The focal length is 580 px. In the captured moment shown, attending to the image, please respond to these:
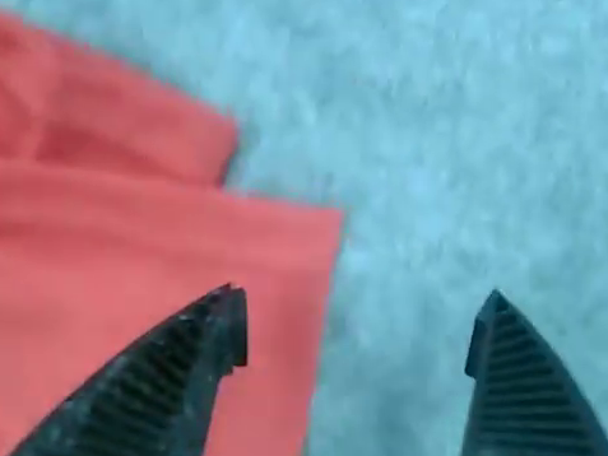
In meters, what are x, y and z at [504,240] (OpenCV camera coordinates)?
(0.054, 0.003, 0.160)

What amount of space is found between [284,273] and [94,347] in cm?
5.3

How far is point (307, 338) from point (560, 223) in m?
0.076

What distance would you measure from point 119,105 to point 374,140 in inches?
2.56

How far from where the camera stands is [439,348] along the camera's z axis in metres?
0.162

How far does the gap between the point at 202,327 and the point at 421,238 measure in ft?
0.224

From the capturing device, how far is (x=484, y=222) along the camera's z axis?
15.8 cm

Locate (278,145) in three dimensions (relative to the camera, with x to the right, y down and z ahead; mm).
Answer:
(-7, -21, 148)

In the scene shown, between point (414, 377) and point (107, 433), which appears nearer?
point (107, 433)

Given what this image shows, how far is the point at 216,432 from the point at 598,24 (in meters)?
0.148

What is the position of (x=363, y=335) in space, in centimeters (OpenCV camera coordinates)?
(1.6, 2.9, 15.8)

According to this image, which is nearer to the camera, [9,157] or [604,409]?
[9,157]

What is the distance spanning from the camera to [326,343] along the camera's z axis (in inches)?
6.19

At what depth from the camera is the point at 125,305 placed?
0.148 metres

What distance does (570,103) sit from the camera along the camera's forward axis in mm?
157

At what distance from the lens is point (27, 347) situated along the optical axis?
147 mm

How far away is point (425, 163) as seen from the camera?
154 millimetres

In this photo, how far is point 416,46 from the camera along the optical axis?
0.149 m

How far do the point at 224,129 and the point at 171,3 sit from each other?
1.28 inches

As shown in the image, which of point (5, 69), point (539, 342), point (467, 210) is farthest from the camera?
point (467, 210)

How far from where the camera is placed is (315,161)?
0.492 feet

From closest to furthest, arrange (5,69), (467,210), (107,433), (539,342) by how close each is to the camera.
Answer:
1. (107,433)
2. (539,342)
3. (5,69)
4. (467,210)
